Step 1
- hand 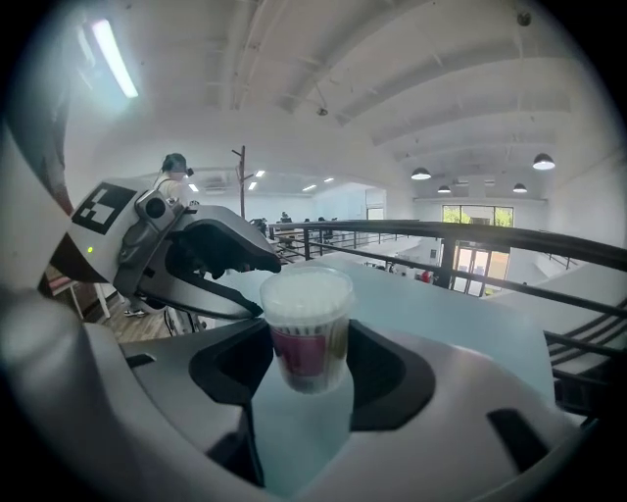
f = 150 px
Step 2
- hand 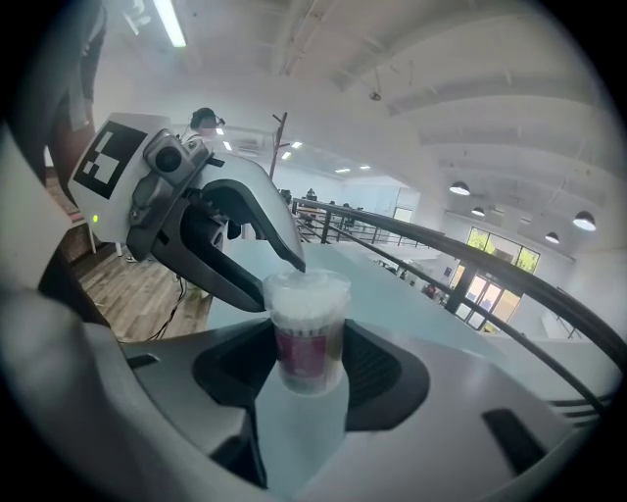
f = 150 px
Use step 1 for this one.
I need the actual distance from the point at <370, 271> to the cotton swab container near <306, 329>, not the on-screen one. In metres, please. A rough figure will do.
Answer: 0.8 metres
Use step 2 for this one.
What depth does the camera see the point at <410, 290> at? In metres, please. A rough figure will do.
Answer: 0.5 metres
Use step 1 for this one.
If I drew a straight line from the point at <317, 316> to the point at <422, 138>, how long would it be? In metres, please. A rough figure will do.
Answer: 5.4 metres
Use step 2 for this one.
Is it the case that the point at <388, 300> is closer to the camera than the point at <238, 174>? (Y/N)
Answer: N
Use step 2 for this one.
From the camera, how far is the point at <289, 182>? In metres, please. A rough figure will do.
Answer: 5.4 metres
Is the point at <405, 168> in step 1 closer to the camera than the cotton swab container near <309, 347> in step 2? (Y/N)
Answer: N
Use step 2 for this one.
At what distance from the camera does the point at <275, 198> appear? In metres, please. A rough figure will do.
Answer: 0.1 metres
